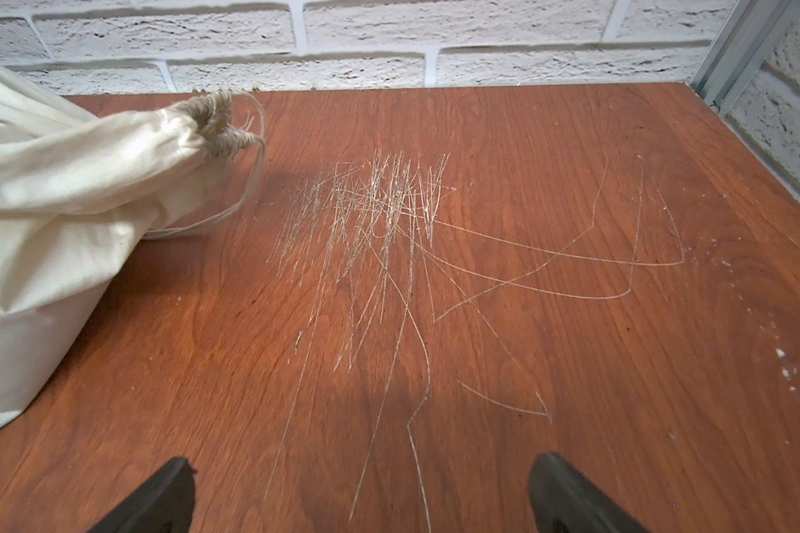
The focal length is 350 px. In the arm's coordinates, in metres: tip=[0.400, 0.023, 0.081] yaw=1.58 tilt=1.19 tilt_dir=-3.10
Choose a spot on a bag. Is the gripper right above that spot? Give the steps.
Bag: at (27, 191)
Going straight down, the gripper lands at: (380, 522)
Error right in the picture ≈ -0.126 m
Error up in the picture ≈ 0.084 m
Picture right, in the arm's axes = (cos(yaw), sin(yaw)) = (cos(1.58), sin(1.58)) = (-0.009, 1.000)
Picture up, in the arm's axes = (-sin(yaw), cos(yaw)) = (-1.000, -0.009)
Move = error right × picture right + error up × picture up = -0.126 × (-0.009, 1.000) + 0.084 × (-1.000, -0.009) = (-0.083, -0.127) m
Goal = tip + move = (0.400, 0.023) + (-0.083, -0.127) = (0.317, -0.104) m
Length of the move = √((-0.083)² + (-0.127)²) = 0.152 m
Lined up (within 0.02 m)? 0.152 ≥ 0.02, so no
